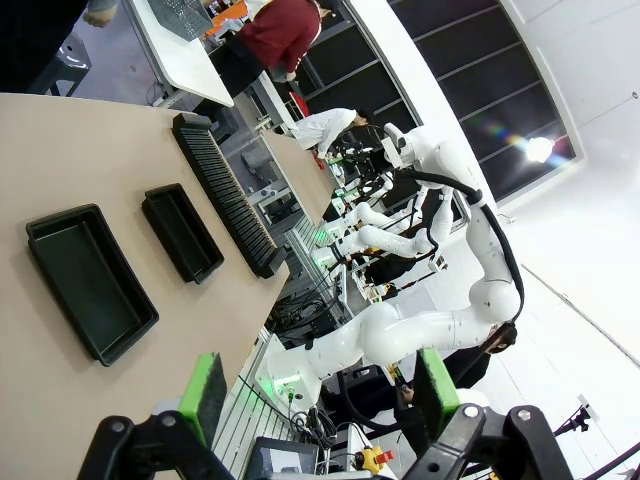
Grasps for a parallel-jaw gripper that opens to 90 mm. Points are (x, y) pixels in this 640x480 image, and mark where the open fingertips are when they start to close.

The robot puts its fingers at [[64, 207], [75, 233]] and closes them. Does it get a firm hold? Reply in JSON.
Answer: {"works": true}

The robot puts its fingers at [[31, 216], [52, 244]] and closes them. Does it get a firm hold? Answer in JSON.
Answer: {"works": true}

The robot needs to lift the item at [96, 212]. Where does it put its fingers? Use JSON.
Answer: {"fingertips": [[116, 319], [135, 362]]}

